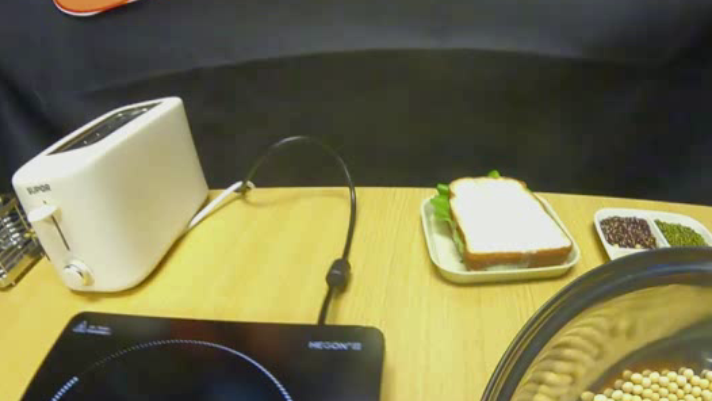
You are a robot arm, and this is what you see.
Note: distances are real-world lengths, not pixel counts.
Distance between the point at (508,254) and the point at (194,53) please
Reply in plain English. In the real scene, the point at (508,254) and the point at (194,53) are separated by 19.8 in, point to point.
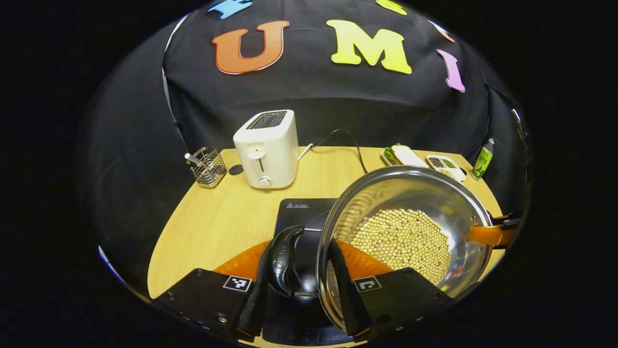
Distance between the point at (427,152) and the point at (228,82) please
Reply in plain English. In the real scene, the point at (427,152) and the point at (228,82) are separated by 32.4 in, point to point.
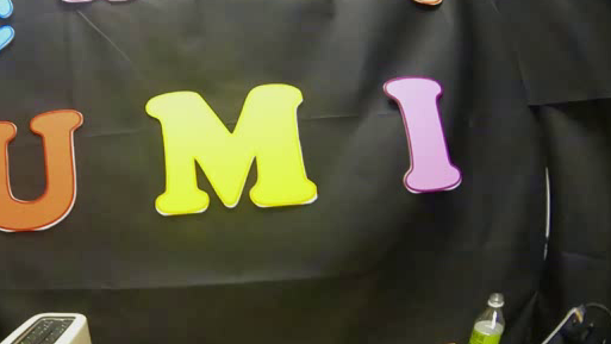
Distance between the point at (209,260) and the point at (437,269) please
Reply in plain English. In the real scene, the point at (209,260) and the point at (437,269) are separated by 21.6 in, point to point.
